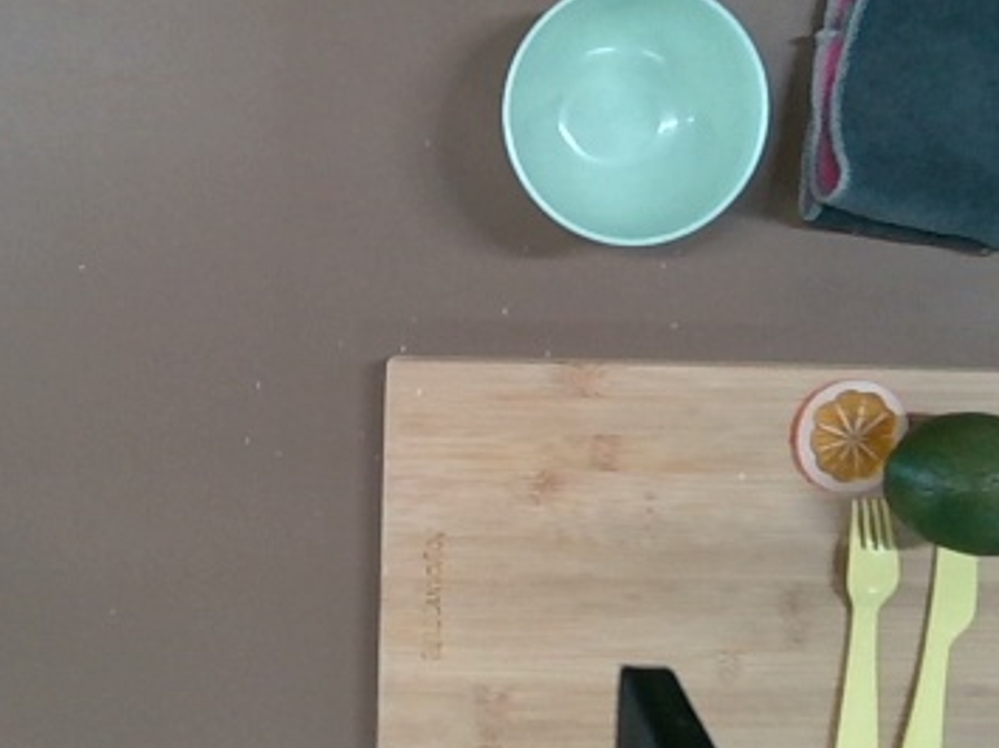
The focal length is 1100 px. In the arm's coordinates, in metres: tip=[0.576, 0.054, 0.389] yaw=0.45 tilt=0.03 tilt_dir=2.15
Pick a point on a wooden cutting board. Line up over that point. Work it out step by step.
Wooden cutting board: pixel (594, 517)
Where the gripper would land: (354, 349)
Error right in the image ≈ 0.120 m
Error up in the image ≈ -0.086 m
Image right, in the arm's axes = (cos(yaw), sin(yaw)) = (cos(0.45), sin(0.45)) = (0.900, 0.435)
Image up, in the arm's axes = (-sin(yaw), cos(yaw)) = (-0.435, 0.900)
Move = error right × image right + error up × image up = 0.120 × (0.900, 0.435) + (-0.086) × (-0.435, 0.900) = (0.145, -0.025) m
Goal = tip + move = (0.576, 0.054) + (0.145, -0.025) = (0.721, 0.029) m
Length of the move = √(0.145² + (-0.025)²) = 0.147 m
Lined up before the move (within 0.02 m)? 0.147 ≥ 0.02, so no
